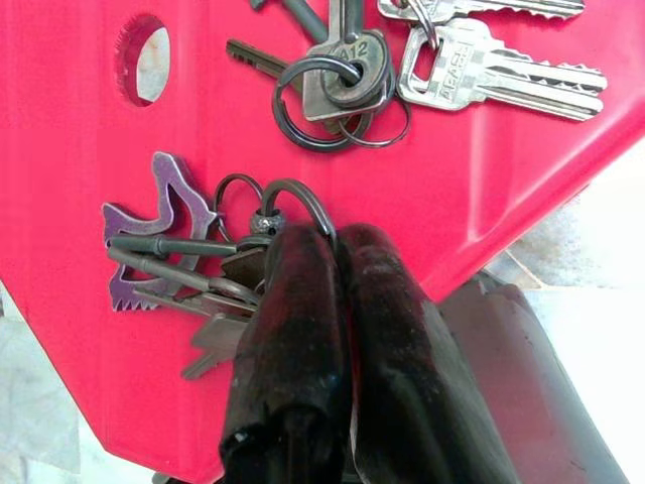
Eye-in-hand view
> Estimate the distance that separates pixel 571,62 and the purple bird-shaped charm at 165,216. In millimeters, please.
115
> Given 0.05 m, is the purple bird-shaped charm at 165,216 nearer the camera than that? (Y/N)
N
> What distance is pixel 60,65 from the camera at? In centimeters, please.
16
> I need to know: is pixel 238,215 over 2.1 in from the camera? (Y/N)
Y
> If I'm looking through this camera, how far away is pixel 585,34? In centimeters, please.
9
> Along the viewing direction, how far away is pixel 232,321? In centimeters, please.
12
